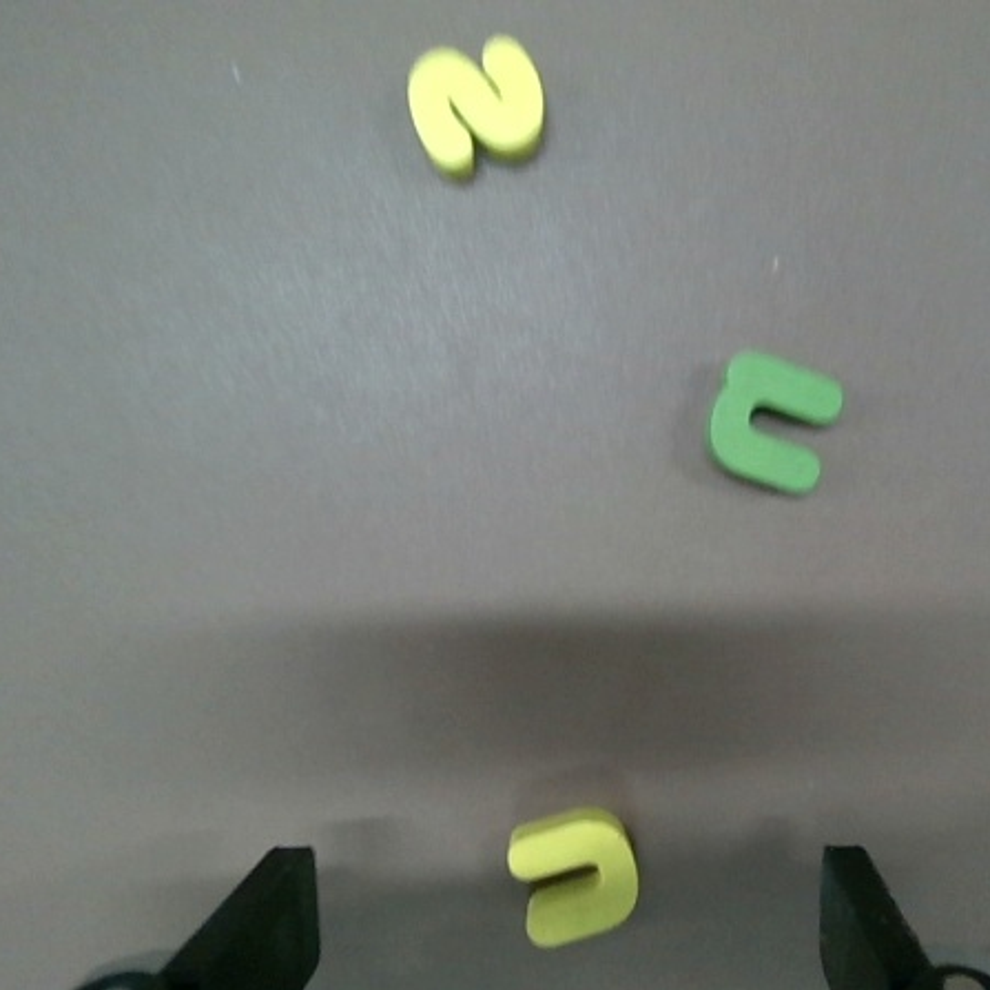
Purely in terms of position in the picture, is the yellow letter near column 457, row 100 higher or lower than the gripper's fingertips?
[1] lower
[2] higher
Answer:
2
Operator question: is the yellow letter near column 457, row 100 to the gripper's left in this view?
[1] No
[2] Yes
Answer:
2
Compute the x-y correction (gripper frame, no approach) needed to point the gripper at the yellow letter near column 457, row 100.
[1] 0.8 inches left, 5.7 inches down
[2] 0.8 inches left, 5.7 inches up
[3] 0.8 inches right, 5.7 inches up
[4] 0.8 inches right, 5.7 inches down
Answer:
2
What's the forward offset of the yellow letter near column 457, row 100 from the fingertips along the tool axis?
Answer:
0.3 inches
